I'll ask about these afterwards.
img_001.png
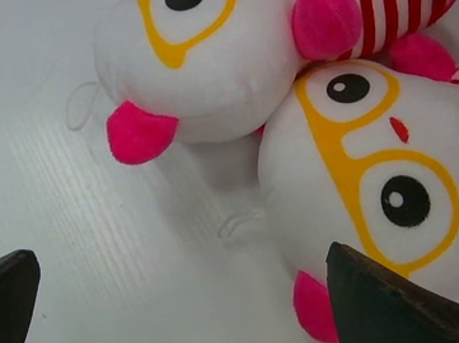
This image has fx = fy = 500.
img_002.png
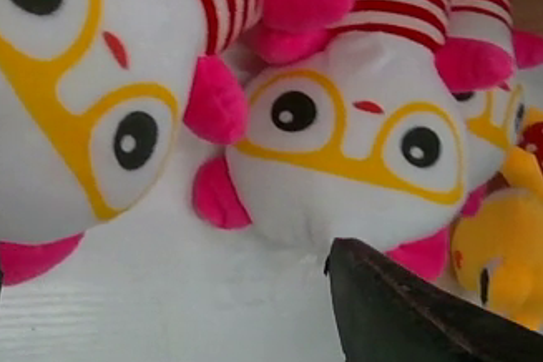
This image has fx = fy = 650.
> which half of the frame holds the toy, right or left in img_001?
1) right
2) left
1
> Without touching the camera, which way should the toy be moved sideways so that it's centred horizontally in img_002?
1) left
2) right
2
